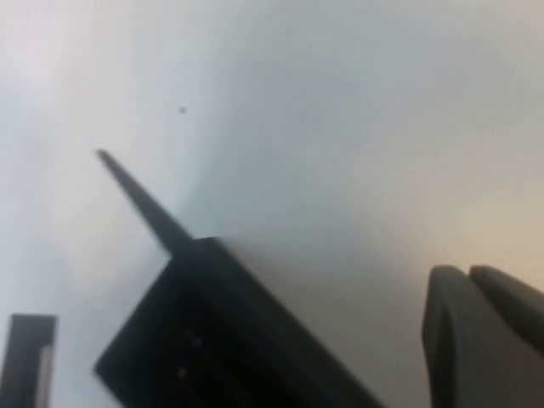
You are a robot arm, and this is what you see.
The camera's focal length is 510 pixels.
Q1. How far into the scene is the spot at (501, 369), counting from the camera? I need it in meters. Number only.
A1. 0.069

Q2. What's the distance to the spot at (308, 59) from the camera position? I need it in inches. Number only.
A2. 8.5

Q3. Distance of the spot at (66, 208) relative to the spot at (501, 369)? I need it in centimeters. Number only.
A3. 25.8

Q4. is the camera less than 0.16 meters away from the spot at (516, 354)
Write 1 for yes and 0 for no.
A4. 1

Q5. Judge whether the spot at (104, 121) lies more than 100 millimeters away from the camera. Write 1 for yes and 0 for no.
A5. 1

